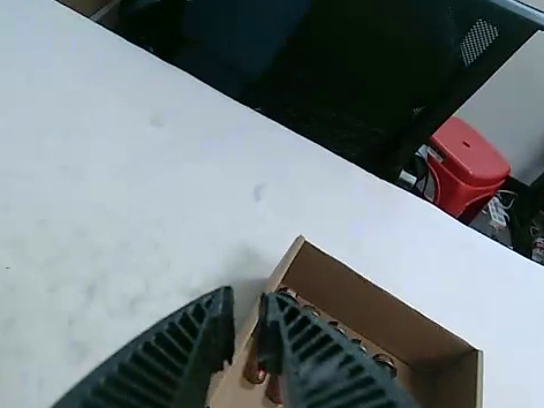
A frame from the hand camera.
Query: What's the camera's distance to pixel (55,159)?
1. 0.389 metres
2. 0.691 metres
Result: 1
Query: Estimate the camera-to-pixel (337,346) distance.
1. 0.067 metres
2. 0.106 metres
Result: 2
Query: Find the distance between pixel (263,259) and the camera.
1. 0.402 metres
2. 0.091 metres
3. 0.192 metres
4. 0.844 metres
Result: 1
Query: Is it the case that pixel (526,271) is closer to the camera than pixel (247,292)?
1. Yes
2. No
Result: 2
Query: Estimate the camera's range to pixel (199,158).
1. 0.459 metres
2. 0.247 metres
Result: 1
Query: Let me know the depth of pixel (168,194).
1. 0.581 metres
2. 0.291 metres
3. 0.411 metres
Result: 3
